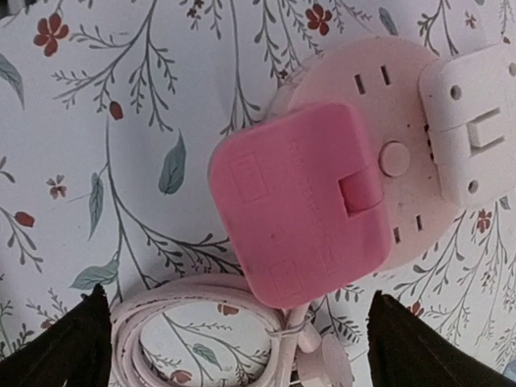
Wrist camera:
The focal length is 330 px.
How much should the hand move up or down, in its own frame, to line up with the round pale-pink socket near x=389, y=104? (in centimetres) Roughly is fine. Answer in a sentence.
The gripper-frame vertical offset from the gripper line to the round pale-pink socket comes out to 5 cm up.
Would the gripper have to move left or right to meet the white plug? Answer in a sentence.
The lateral correction needed for the white plug is to the right.
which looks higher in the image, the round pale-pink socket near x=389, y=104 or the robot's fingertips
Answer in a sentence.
In the image, the round pale-pink socket near x=389, y=104 appears higher than the robot's fingertips.
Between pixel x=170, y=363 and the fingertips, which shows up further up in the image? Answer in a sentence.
The fingertips are further up in the image.
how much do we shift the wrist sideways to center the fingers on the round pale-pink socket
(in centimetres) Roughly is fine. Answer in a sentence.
The off-center distance of the round pale-pink socket from the gripper centerline is 6 cm right.
